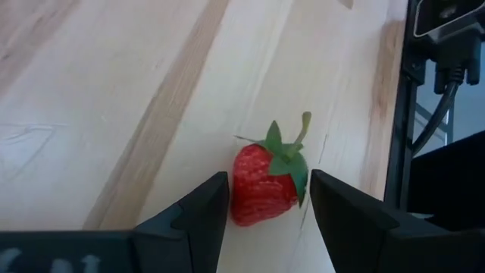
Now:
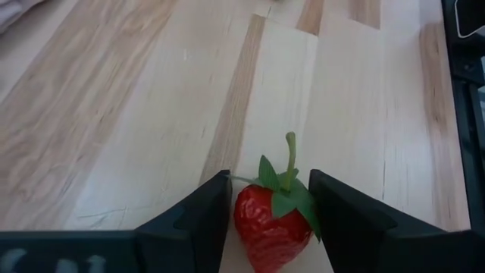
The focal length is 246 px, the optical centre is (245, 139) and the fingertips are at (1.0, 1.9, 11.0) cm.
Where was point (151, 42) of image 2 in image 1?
out of view
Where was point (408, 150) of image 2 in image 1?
[349, 127]
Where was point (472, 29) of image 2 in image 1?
[426, 30]
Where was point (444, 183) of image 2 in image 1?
[372, 159]
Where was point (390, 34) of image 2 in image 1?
[359, 18]
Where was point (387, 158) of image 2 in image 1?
[330, 131]
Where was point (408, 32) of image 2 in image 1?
[374, 21]
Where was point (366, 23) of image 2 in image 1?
[340, 1]
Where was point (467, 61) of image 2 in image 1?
[415, 60]
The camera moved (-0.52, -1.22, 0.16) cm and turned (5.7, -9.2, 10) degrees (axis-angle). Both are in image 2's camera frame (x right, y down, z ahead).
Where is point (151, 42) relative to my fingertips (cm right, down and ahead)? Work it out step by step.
In image 1: out of view, so can't triangulate
Depth by eye ≈ 12.3 cm
Right of the camera = (x - centre x) · depth / focal length = (151 - 245) · 12.3 / 246 = -4.7 cm
Down from the camera = (y - centre y) · depth / focal length = (42 - 139) · 12.3 / 246 = -4.9 cm
From the fingertips = (right, down, depth) - fingertips = (-4.7, -4.9, 12.3) - (1.0, 1.9, 11.0) = (-5.7, -6.8, 1.3) cm
If I closed now, would that point be between the fingertips? no
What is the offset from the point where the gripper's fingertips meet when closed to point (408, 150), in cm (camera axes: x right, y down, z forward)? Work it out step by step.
In image 1: (349, 127)
Lens distortion: small
Corrected for the turn = (349, 127) rotated by (-5.7, 9.2, -10) degrees = (397, 128)
Shift in y = 128 - 150 = -22 px
Pixels from centre = 128 - 139 = -11 px
Depth = (focal length · move down - pixels from centre · move ahead) / shift = (246 · (-1.22) - (-11) · 0.16) / (-22) = (-300.12 - (-1.76)) / (-22) = -298.36 / (-22) = 13.6 cm
Right of the camera = (x - centre x) · depth / focal length = (408 - 245) · 13.6 / 246 = 9.0 cm
Down from the camera = (y - centre y) · depth / focal length = (150 - 139) · 13.6 / 246 = 0.6 cm
From the fingertips = (right, down, depth) - fingertips = (9.0, 0.6, 13.6) - (1.0, 1.9, 11.0) = (8.0, -1.3, 2.6) cm
If I closed now, would that point be between the fingertips? no
